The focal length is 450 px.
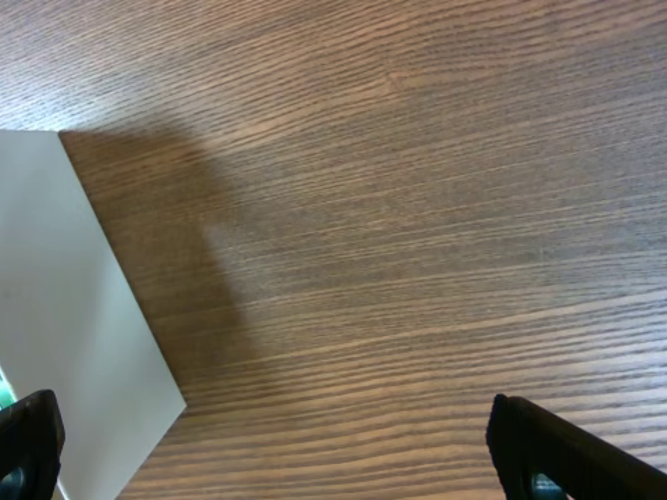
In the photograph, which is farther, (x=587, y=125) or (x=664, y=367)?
(x=664, y=367)

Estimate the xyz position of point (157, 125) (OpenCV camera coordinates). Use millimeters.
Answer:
(-97, -69, 240)

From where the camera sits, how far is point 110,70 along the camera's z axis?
9.29 inches

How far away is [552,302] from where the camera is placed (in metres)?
0.24

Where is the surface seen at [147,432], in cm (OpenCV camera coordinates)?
(-10.0, 9.9, 23.3)

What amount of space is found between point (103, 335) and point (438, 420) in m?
0.19

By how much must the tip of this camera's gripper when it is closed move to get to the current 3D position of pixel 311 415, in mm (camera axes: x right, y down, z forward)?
(-3, 65, 175)

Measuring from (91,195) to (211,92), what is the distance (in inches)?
3.81

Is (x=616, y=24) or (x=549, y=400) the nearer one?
(x=616, y=24)

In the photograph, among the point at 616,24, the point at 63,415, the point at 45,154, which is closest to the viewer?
the point at 63,415

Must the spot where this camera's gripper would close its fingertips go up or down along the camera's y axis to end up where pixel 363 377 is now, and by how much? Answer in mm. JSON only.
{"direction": "down", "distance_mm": 38}

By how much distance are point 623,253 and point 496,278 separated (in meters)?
0.06

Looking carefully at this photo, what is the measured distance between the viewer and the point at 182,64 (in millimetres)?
231

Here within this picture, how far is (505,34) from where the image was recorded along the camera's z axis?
0.21m

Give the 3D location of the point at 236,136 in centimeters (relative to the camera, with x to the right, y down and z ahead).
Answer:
(-5.2, -6.0, 23.7)

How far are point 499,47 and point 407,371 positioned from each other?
6.67 inches

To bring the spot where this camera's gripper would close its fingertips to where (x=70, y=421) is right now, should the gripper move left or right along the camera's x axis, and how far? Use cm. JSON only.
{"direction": "left", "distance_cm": 10.6}

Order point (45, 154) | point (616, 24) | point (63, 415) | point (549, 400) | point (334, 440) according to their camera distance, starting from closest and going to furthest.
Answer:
1. point (63, 415)
2. point (616, 24)
3. point (45, 154)
4. point (549, 400)
5. point (334, 440)

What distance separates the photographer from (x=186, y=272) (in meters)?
0.26

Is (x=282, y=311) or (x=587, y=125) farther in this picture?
(x=282, y=311)

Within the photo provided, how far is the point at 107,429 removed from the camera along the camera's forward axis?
206 mm

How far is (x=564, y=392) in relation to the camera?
24.8 cm

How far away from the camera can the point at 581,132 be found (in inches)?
8.62

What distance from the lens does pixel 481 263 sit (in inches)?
9.35

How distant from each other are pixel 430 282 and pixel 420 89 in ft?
0.32

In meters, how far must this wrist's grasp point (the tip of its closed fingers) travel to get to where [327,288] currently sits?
0.16

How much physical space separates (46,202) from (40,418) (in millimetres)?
176
